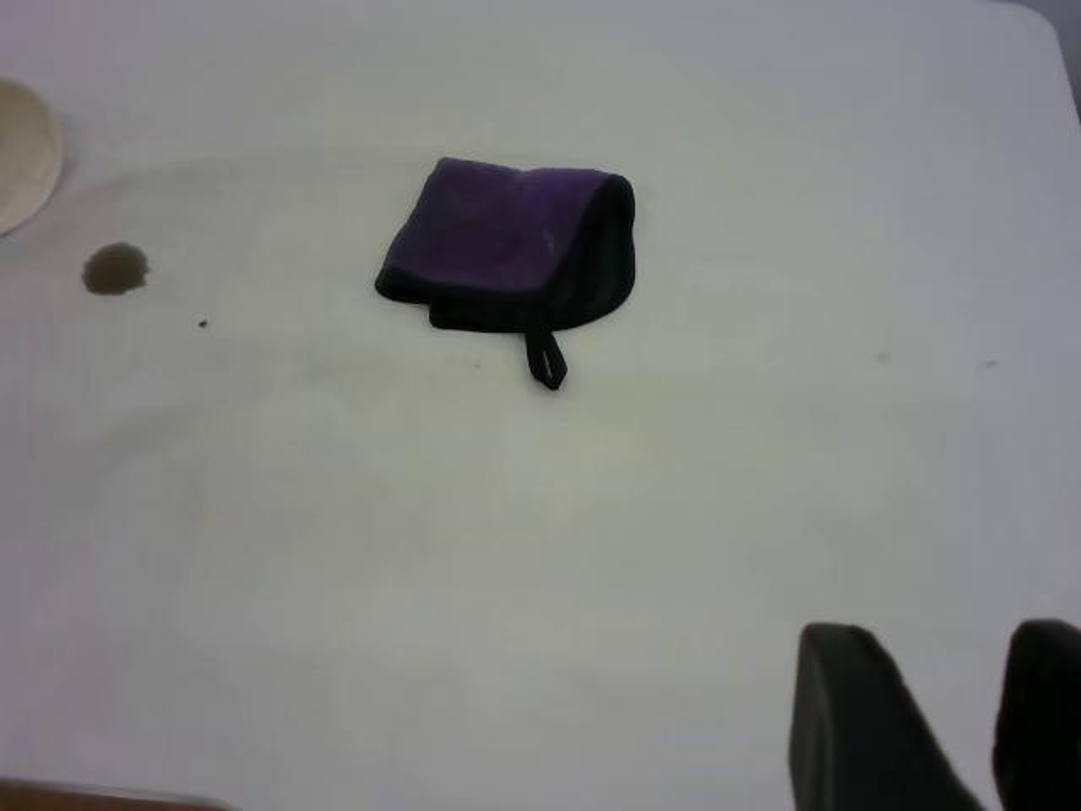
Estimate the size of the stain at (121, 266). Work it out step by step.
True size ≈ 3.6 cm
Edge pixels: (83, 280), (147, 258)
Size in pixels = sqrt((147 - 83)^2 + (280 - 258)^2) = 68 px
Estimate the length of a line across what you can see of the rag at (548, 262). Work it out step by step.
True size ≈ 13.8 cm
Edge pixels: (420, 192), (622, 303)
Size in pixels = sqrt((622 - 420)^2 + (303 - 192)^2) = 230 px
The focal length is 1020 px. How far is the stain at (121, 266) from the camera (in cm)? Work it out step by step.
Depth = focal length * true size / size in pixels = 1020 * 3.6 / 68 = 54.0 cm
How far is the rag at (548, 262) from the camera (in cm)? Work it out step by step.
Depth = focal length * true size / size in pixels = 1020 * 13.8 / 230 = 61.2 cm
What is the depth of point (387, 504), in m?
0.512
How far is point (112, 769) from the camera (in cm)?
44.9
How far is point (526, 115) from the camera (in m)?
0.644
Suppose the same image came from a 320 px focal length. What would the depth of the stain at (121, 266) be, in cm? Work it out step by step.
Depth = focal length * true size / size in pixels = 320 * 3.6 / 68 = 16.9 cm
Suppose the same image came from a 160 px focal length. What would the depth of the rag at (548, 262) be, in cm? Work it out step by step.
Depth = focal length * true size / size in pixels = 160 * 13.8 / 230 = 9.6 cm
